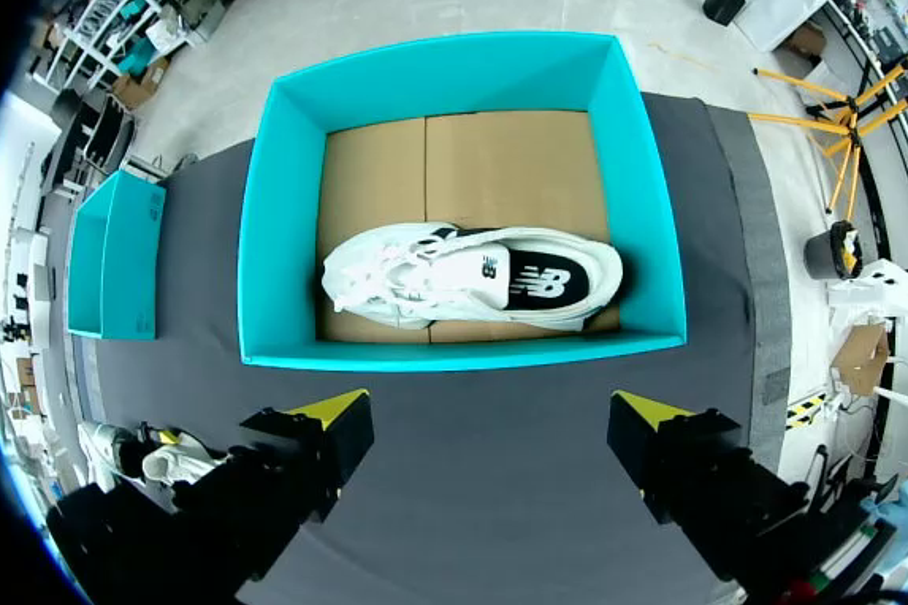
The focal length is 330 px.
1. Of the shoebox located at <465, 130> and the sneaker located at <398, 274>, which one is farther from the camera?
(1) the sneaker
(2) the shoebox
(2) the shoebox
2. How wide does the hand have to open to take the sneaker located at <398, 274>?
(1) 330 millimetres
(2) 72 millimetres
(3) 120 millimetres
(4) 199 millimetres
(2) 72 millimetres
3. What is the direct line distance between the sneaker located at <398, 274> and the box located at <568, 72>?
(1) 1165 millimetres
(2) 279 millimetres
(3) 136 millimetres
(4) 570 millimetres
(2) 279 millimetres
